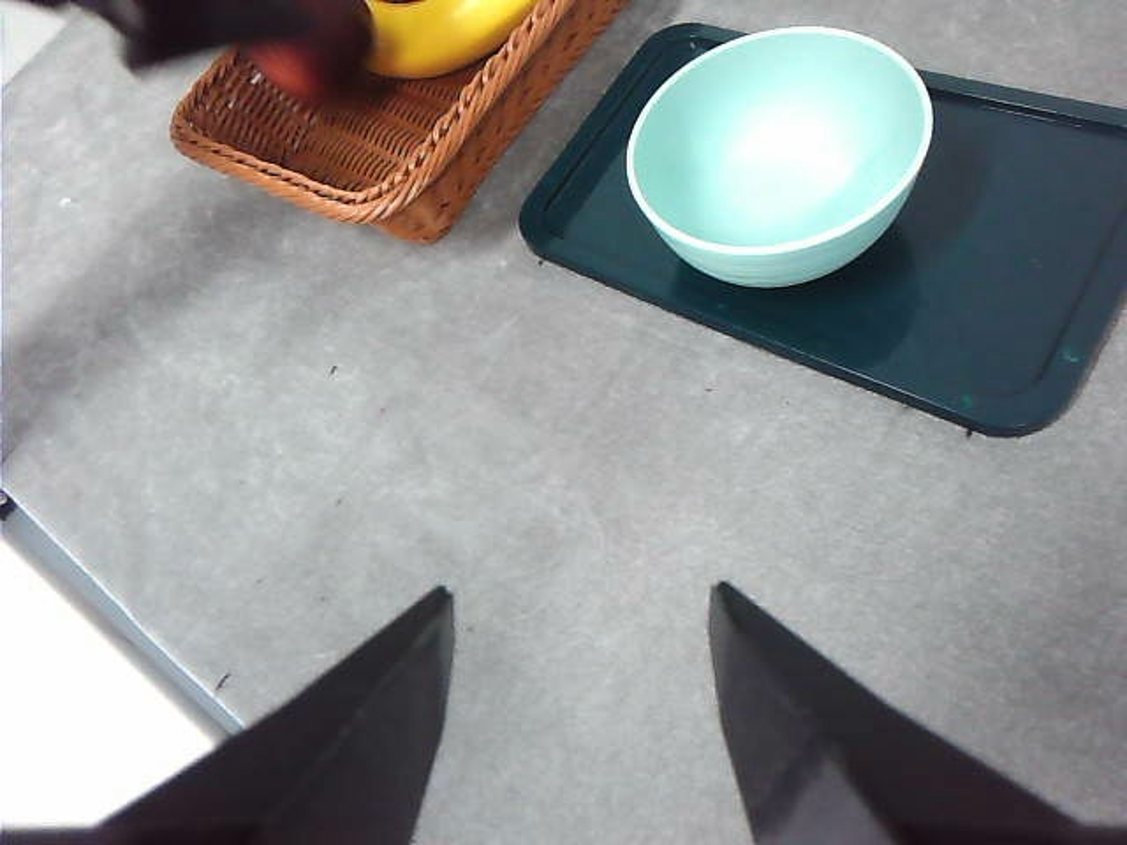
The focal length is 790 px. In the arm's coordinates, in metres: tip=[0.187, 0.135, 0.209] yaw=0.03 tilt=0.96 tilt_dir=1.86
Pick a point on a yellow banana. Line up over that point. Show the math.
Yellow banana: pixel (425, 39)
Where the gripper would land: (754, 774)
Error right in the image ≈ -0.134 m
Error up in the image ≈ 0.372 m
Image right, in the arm's axes = (cos(yaw), sin(yaw)) = (cos(0.03), sin(0.03)) = (1.000, 0.030)
Image up, in the arm's axes = (-sin(yaw), cos(yaw)) = (-0.030, 1.000)
Move = error right × image right + error up × image up = -0.134 × (1.000, 0.030) + 0.372 × (-0.030, 1.000) = (-0.145, 0.368) m
Goal = tip + move = (0.187, 0.135) + (-0.145, 0.368) = (0.042, 0.503) m
Distance to move = √((-0.145)² + 0.368²) = 0.396 m
Lined up before the move (within 0.02 m)? 0.396 ≥ 0.02, so no
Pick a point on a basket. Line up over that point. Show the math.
Basket: pixel (374, 159)
Where the gripper would land: (754, 774)
Error right in the image ≈ -0.183 m
Error up in the image ≈ 0.334 m
Image right, in the arm's axes = (cos(yaw), sin(yaw)) = (cos(0.03), sin(0.03)) = (1.000, 0.030)
Image up, in the arm's axes = (-sin(yaw), cos(yaw)) = (-0.030, 1.000)
Move = error right × image right + error up × image up = -0.183 × (1.000, 0.030) + 0.334 × (-0.030, 1.000) = (-0.193, 0.329) m
Goal = tip + move = (0.187, 0.135) + (-0.193, 0.329) = (-0.006, 0.464) m
Distance to move = √((-0.193)² + 0.329²) = 0.381 m
Lined up before the move (within 0.02 m)? 0.381 ≥ 0.02, so no
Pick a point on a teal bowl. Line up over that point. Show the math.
Teal bowl: pixel (777, 154)
Where the gripper would land: (754, 774)
Error right in the image ≈ 0.042 m
Error up in the image ≈ 0.264 m
Image right, in the arm's axes = (cos(yaw), sin(yaw)) = (cos(0.03), sin(0.03)) = (1.000, 0.030)
Image up, in the arm's axes = (-sin(yaw), cos(yaw)) = (-0.030, 1.000)
Move = error right × image right + error up × image up = 0.042 × (1.000, 0.030) + 0.264 × (-0.030, 1.000) = (0.034, 0.265) m
Goal = tip + move = (0.187, 0.135) + (0.034, 0.265) = (0.221, 0.400) m
Distance to move = √(0.034² + 0.265²) = 0.267 m
Lined up before the move (within 0.02 m)? 0.267 ≥ 0.02, so no
